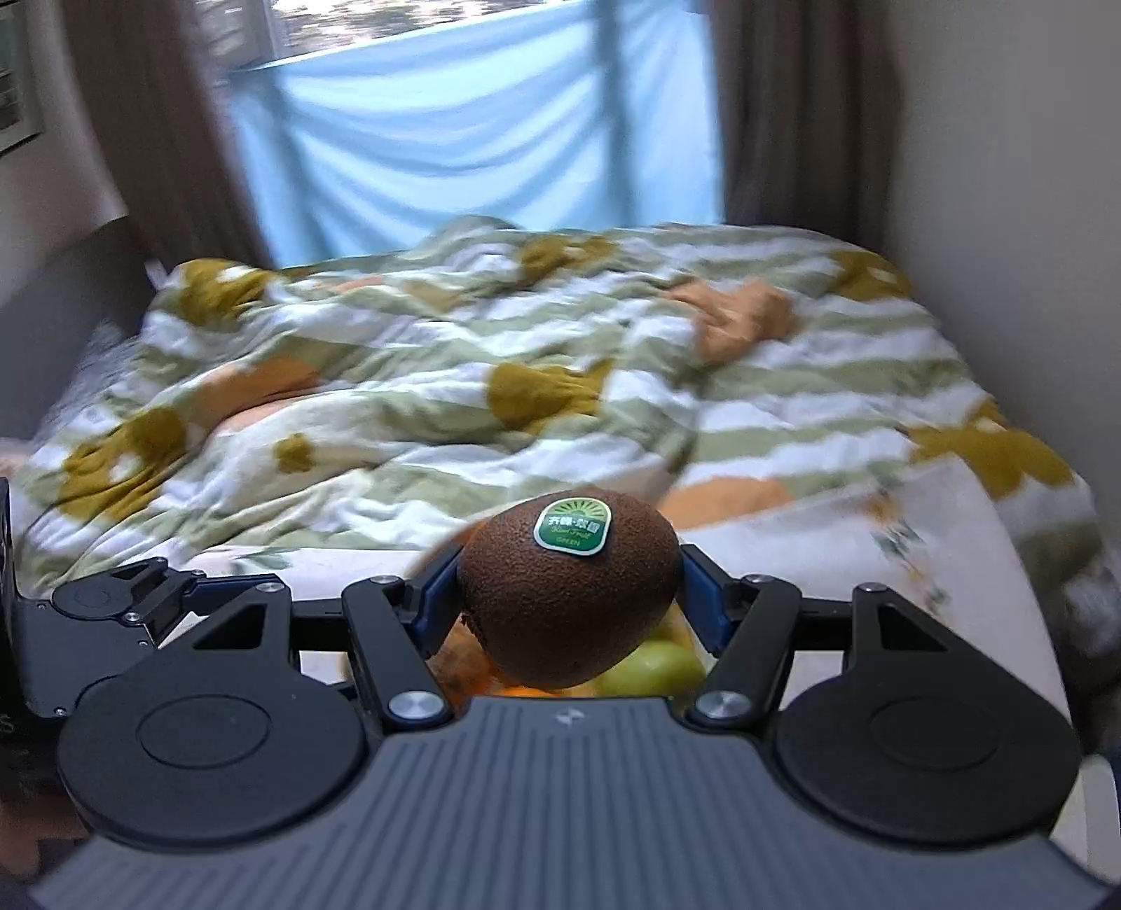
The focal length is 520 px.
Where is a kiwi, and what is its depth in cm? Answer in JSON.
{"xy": [554, 617], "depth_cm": 10.8}
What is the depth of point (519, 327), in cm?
90.8
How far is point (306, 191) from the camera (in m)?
1.284
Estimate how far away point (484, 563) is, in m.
0.117
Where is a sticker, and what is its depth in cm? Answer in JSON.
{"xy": [574, 526], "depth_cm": 11.8}
